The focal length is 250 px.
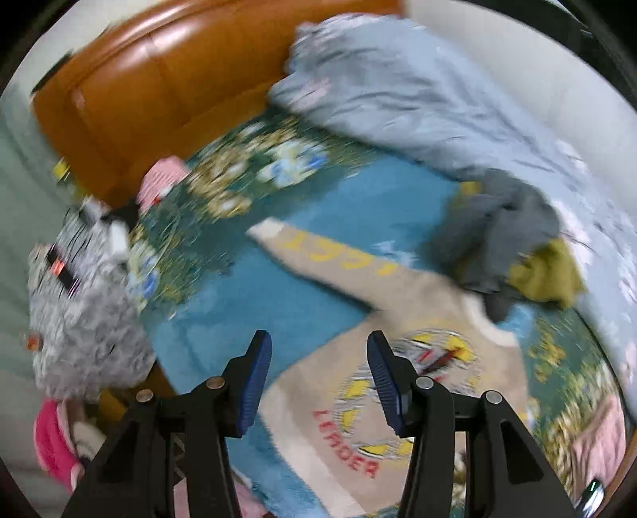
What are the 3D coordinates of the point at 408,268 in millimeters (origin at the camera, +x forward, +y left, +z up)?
(434, -170, 3)

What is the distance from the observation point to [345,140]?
633 mm

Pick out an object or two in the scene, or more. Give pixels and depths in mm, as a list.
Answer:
- bed [319,223]: 518 mm

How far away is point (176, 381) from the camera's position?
399 mm

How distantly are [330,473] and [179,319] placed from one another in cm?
42.3

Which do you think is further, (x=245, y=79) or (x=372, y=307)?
(x=245, y=79)

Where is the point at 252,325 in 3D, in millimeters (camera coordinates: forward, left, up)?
(436, 121, -104)

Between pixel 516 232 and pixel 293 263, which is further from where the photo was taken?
pixel 293 263

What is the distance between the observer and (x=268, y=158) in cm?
63.4

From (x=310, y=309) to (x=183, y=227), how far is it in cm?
41.4

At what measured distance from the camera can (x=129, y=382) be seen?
0.59 metres

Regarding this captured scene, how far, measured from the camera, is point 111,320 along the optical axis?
0.48 metres

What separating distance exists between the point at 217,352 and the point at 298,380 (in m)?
0.17

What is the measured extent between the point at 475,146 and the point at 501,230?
32.3cm

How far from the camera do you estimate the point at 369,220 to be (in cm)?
50.4

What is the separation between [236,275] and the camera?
489 mm

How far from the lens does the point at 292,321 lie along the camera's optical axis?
1.408 feet
